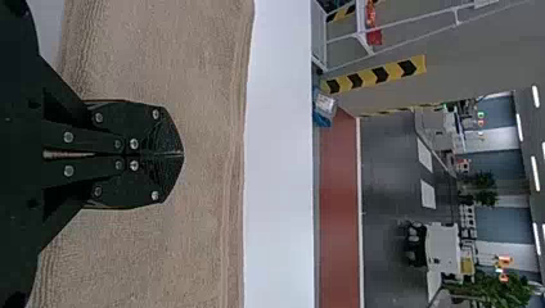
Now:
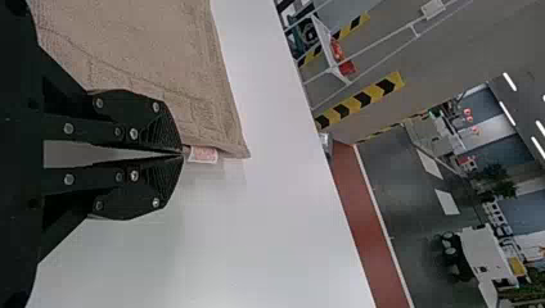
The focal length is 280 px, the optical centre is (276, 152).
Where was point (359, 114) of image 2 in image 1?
[371, 89]
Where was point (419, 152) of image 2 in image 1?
[419, 141]
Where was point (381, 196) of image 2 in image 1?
[367, 174]
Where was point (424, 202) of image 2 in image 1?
[407, 189]
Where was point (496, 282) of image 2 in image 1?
[444, 275]
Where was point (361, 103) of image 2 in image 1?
[377, 78]
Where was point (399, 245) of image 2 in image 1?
[368, 222]
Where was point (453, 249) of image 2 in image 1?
[416, 237]
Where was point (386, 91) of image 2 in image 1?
[405, 73]
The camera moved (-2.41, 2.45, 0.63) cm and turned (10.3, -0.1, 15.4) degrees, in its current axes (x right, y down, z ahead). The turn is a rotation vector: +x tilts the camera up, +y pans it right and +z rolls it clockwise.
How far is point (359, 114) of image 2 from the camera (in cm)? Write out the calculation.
In image 1: (371, 89)
Lens distortion: small
Corrected for the turn = (371, 89) rotated by (-10.3, 0.1, -15.4) degrees = (356, 118)
Disparity in y = 118 - 114 = 4 px, too small to triangulate
Depth by eye ~ 233.7 cm
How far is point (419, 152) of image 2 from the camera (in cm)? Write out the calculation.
In image 1: (419, 141)
Lens distortion: small
Corrected for the turn = (419, 141) rotated by (-10.3, 0.1, -15.4) degrees = (418, 153)
Disparity in x = 418 - 419 = -1 px, too small to triangulate
Depth by eye ~ 627.5 cm
